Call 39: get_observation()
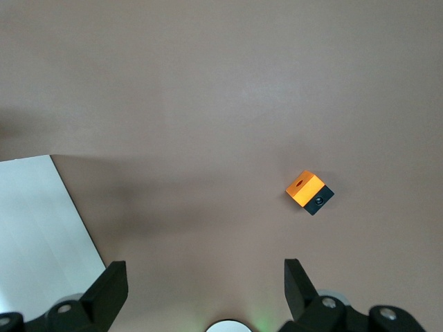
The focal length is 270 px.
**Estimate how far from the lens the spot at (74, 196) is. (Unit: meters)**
0.676

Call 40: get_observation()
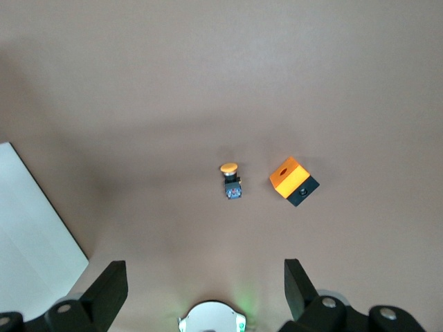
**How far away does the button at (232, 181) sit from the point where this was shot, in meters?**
0.610

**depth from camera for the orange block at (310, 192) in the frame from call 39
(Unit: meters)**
0.592

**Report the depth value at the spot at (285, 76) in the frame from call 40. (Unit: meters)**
0.554

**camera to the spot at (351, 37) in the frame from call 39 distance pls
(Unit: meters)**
0.609

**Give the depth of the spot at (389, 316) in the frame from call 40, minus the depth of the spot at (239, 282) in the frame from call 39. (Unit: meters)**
-0.615

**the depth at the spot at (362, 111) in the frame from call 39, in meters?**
0.634

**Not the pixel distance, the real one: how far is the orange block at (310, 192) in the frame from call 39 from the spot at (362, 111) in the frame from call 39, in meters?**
0.239

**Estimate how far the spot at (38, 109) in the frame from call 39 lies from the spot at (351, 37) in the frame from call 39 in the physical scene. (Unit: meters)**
0.762

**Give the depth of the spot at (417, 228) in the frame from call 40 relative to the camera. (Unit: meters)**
0.667

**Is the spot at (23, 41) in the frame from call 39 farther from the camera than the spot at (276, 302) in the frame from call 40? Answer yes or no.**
No

